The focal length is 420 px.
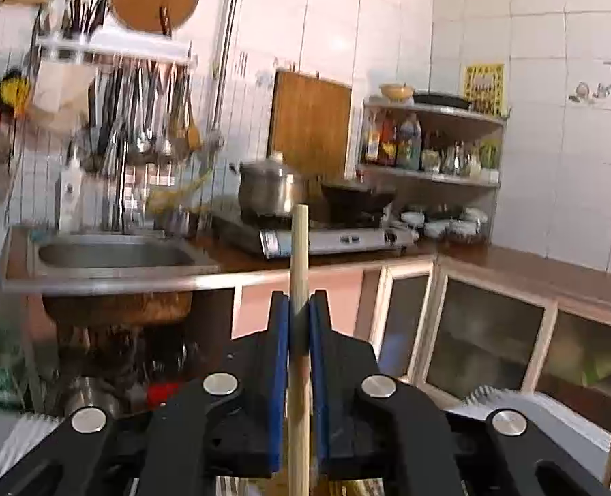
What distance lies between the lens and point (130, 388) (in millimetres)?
1272

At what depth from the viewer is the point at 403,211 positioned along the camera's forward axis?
2282 millimetres

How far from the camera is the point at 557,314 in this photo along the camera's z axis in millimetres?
1293

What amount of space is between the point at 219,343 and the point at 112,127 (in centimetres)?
76.9

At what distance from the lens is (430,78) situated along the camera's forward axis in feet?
7.49

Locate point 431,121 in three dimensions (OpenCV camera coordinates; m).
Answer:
(0.642, -0.630, 2.004)

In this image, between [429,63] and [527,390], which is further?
[429,63]

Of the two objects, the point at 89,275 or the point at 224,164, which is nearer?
the point at 89,275

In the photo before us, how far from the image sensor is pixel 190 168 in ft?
5.02

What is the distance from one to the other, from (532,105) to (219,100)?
1.51m

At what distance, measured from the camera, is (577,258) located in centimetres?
169.1

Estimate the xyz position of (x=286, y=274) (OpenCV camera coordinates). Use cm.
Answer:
(-5.5, 7.7, 120.9)

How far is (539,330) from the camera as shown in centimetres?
134.2

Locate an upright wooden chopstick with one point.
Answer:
(299,257)

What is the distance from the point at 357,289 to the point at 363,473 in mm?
1469

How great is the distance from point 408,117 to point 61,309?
1.76 m

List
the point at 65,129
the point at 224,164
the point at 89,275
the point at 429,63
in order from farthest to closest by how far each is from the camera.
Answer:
the point at 429,63 > the point at 224,164 > the point at 65,129 > the point at 89,275

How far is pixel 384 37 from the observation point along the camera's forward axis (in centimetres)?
201.8
